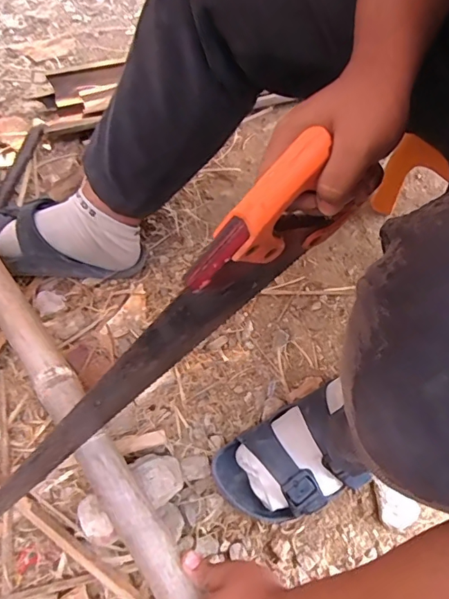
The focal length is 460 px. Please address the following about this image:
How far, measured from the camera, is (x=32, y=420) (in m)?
0.617

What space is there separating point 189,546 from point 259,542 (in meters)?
0.080

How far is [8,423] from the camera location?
0.615 meters

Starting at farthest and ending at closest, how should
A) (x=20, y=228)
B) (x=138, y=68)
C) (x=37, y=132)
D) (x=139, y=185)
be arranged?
1. (x=37, y=132)
2. (x=20, y=228)
3. (x=139, y=185)
4. (x=138, y=68)

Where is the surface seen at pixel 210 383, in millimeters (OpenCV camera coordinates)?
(-15, 109, 615)

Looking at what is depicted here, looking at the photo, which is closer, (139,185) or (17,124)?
(139,185)

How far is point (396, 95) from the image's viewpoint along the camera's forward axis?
27.9 cm

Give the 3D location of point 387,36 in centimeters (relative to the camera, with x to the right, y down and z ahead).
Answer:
(10.6, -17.0, 27.7)

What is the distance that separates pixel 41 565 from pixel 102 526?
0.108 metres

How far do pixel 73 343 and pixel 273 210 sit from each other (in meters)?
0.434

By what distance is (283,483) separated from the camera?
522 mm

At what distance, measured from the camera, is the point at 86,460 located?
490mm

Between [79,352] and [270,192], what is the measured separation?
428mm

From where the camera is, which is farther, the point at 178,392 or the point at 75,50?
the point at 75,50

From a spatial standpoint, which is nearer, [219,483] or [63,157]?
[219,483]

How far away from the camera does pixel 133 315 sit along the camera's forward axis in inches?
26.24

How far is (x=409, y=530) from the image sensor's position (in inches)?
20.94

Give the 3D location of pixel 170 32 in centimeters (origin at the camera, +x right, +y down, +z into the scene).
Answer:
(-5.5, -27.7, 46.6)

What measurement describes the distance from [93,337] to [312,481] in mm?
345

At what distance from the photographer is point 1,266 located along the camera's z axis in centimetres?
61.5

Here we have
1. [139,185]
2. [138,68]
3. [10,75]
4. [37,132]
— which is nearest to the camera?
[138,68]

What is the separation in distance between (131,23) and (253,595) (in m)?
1.130

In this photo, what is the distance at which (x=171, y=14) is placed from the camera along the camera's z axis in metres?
0.458
